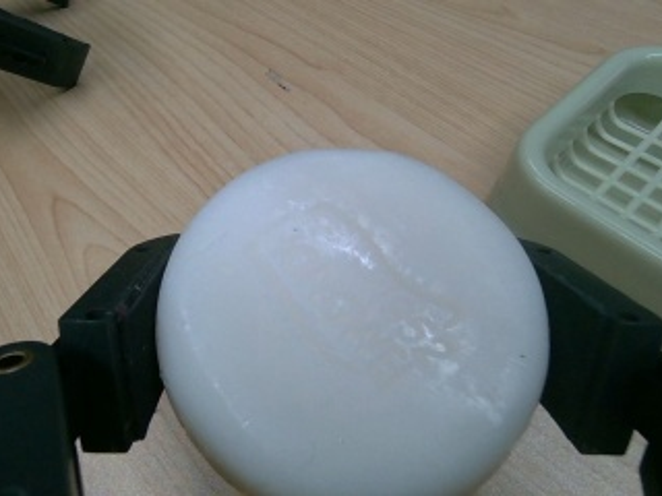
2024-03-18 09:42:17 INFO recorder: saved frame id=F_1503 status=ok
From where this photo was taken, how far away is the spot at pixel column 207, row 414?

6.4 cm

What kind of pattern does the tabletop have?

The tabletop has a light wood-grain pattern.

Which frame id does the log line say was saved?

The log line says the saved frame id was F_1503.

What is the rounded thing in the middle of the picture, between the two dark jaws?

A white bar of soap.

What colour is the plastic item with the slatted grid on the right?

It is a pale green.

